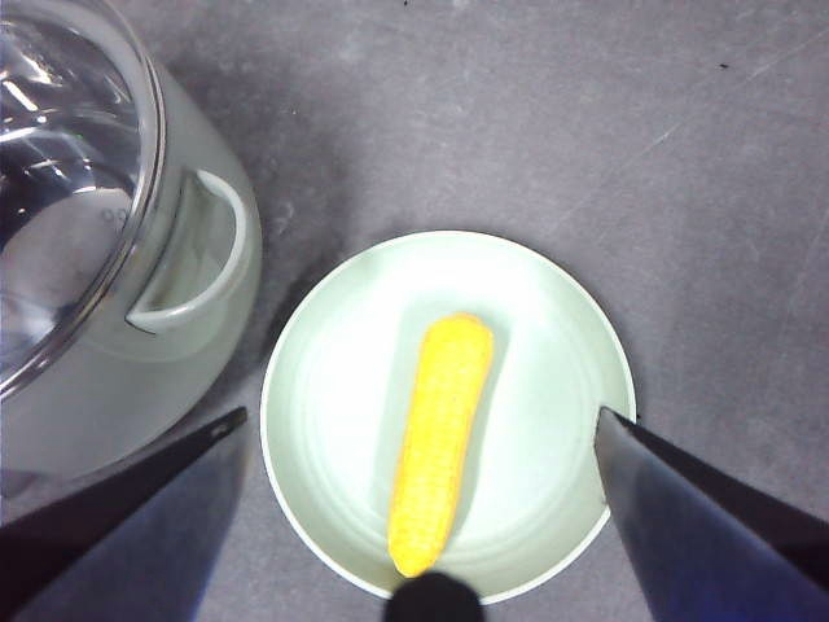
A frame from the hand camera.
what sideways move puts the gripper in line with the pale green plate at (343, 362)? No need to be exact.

5 centimeters left

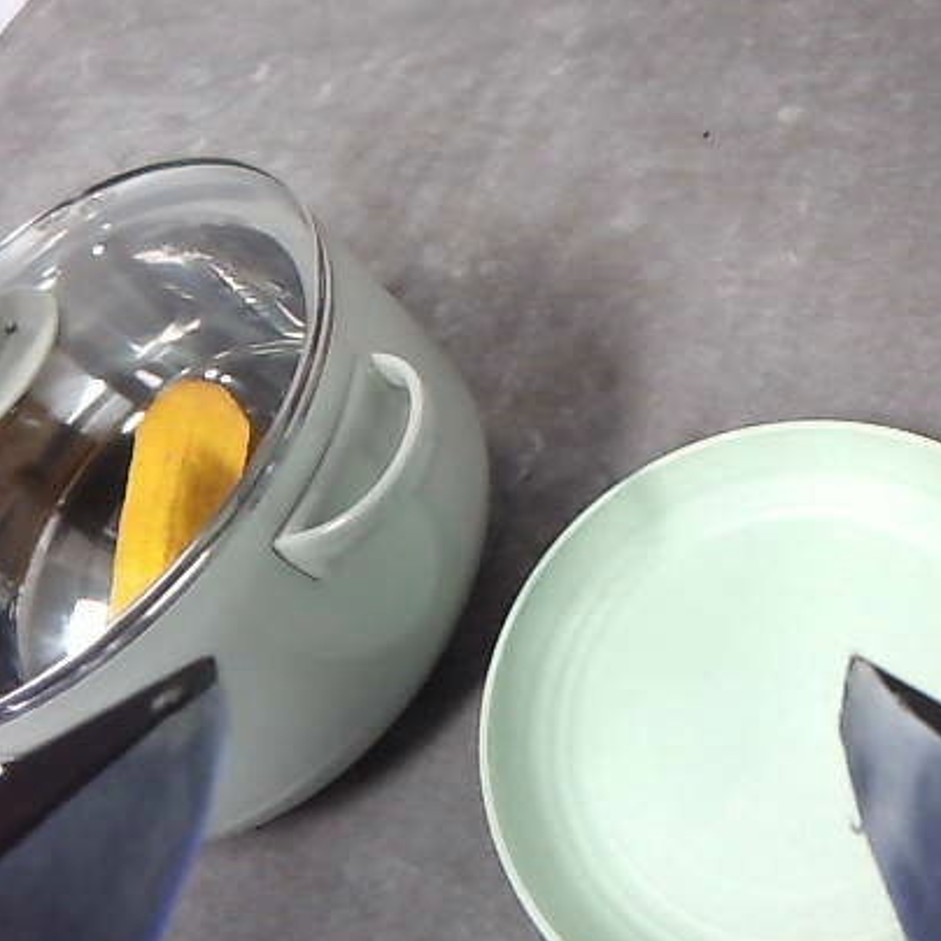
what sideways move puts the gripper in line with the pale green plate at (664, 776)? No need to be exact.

4 centimeters right

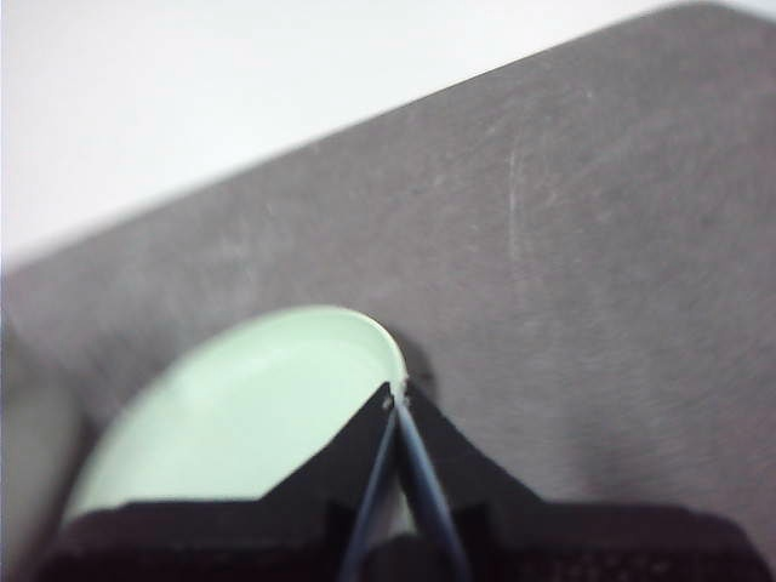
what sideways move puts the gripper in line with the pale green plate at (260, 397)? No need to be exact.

9 centimeters left

